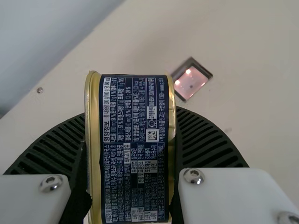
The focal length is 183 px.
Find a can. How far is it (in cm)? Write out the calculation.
Location: (134, 149)
Edges: (87, 147), (174, 147)
Size in pixels = 174 - 87 = 87 px
True size ≈ 4.6 cm
Distance = focal length * true size / size in pixels = 183 * 4.6 / 87 = 9.7 cm
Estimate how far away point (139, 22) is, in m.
0.363
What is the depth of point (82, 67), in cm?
37.4
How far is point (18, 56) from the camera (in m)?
0.350
